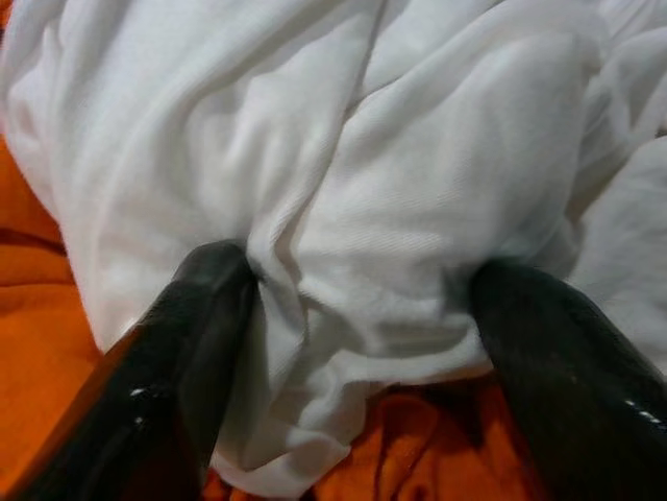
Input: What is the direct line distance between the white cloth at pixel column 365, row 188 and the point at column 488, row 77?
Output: 1.3 in
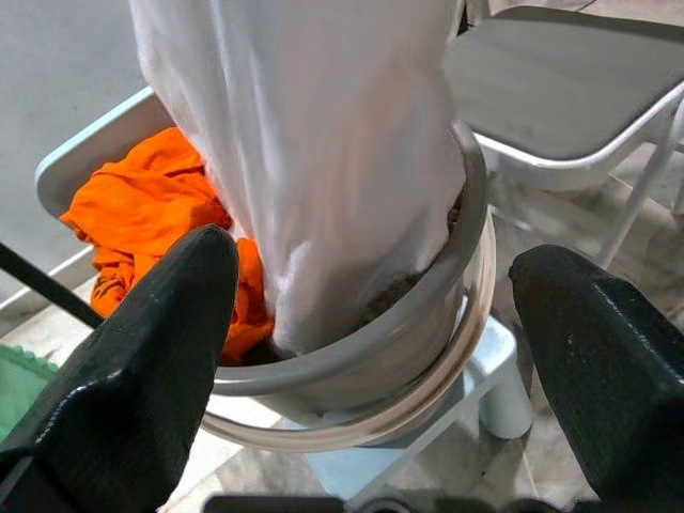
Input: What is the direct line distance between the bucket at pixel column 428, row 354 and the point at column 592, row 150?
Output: 13.8 in
